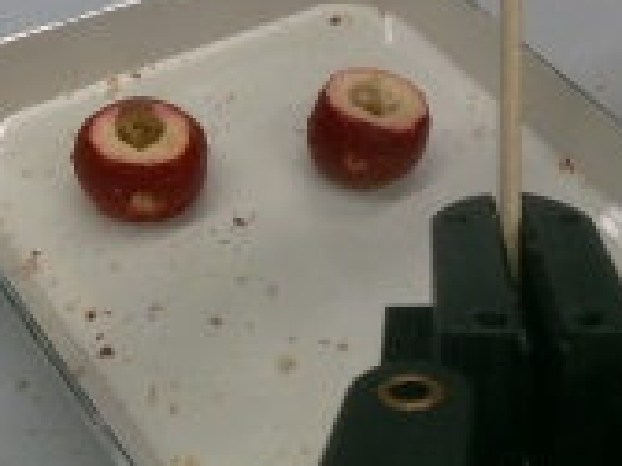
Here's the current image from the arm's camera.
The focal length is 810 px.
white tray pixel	(9, 68)
